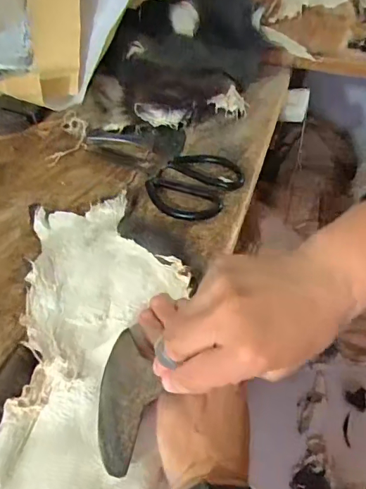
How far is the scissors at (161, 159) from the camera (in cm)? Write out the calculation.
Edge pixels: (91, 130), (219, 213)
True size across the line of sight ≈ 20.3 cm
Apparent size = sqrt((219 - 91)^2 + (213 - 130)^2) = 153 px
Focal length ≈ 440 px
Distance = focal length * true size / apparent size = 440 * 20.3 / 153 = 58.4 cm
